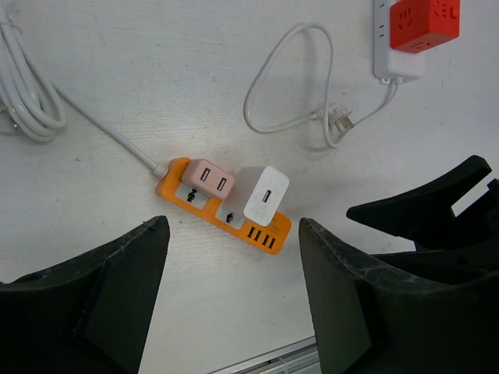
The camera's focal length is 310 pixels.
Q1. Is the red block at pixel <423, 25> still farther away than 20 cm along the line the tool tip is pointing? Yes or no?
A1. yes

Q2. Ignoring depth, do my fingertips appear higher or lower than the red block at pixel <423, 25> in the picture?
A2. In the picture, the fingertips appear lower than the red block at pixel <423, 25>.

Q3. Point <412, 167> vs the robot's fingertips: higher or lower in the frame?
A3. In the frame, point <412, 167> appears higher than the robot's fingertips.

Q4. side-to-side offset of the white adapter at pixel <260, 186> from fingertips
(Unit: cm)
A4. From here, 2.1 cm right.

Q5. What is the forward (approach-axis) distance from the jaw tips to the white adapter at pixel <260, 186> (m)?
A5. Estimated 0.104 m.

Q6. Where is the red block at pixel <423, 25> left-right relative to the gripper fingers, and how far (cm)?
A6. About 22.9 cm right, I think.

